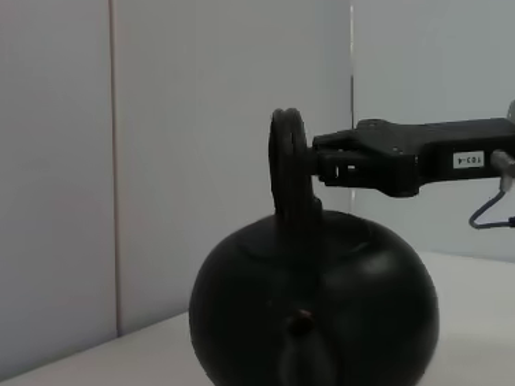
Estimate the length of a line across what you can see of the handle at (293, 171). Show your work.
Real size: about 2.4 cm
Edges: (270, 176), (313, 168)
Apparent size = sqrt((313 - 270)^2 + (176 - 168)^2) = 44 px
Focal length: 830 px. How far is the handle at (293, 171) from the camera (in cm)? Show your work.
Depth = focal length * real size / apparent size = 830 * 2.4 / 44 = 45.3 cm
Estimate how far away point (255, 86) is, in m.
0.82
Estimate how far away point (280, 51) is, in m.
0.85
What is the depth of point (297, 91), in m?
0.88
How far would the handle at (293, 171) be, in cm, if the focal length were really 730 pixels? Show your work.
Depth = focal length * real size / apparent size = 730 * 2.4 / 44 = 39.8 cm
